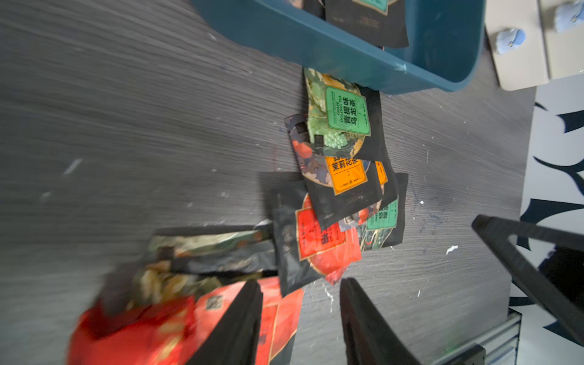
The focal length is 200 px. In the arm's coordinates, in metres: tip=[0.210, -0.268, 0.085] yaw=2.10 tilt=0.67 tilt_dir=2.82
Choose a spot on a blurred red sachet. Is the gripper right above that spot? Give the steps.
Blurred red sachet: pixel (151, 331)
Going straight down, the gripper lands at: (253, 249)
Gap right in the picture ≈ -0.059 m
Gap up in the picture ≈ -0.019 m
Picture right, in the arm's axes = (cos(yaw), sin(yaw)) = (cos(2.10), sin(2.10)) = (-0.505, 0.863)
Picture up, in the arm's axes = (-sin(yaw), cos(yaw)) = (-0.863, -0.505)
Move = gap right × picture right + gap up × picture up = -0.059 × (-0.505, 0.863) + (-0.019) × (-0.863, -0.505) = (0.046, -0.041) m
Target = tip + move = (0.210, -0.268) + (0.046, -0.041) = (0.256, -0.309) m
Distance to move = √(0.046² + (-0.041)²) = 0.062 m
Lined up (within 0.02 m)? 0.062 ≥ 0.02, so no
